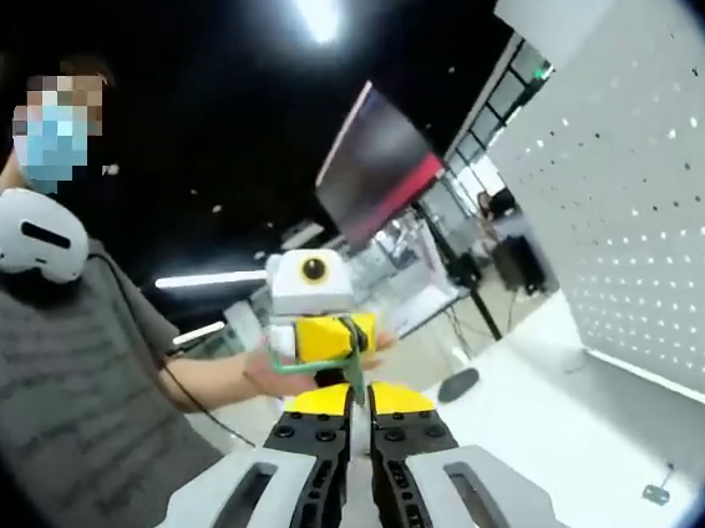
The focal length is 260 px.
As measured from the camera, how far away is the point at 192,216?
2692 millimetres

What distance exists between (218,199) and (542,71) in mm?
4490

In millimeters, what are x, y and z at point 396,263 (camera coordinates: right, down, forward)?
(838, -10, 4968)

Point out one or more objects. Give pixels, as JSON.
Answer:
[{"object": "thin green wire hook", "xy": [358, 377]}]

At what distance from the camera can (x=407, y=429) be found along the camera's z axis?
2.68 inches

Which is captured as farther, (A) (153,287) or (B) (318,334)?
(A) (153,287)

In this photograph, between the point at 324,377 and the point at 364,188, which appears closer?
the point at 324,377

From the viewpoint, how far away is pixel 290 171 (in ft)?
10.32

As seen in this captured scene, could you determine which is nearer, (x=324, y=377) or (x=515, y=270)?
(x=324, y=377)

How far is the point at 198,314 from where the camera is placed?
4751 mm

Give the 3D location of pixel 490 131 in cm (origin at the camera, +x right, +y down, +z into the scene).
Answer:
(258.3, -250.7, 403.7)

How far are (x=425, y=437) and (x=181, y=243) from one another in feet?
12.16

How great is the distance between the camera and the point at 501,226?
2531 millimetres

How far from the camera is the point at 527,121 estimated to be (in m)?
0.20

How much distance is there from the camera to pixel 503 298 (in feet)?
8.66

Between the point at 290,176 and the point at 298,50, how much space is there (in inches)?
71.02

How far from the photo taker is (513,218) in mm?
2269

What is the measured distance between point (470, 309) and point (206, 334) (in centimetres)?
527.0
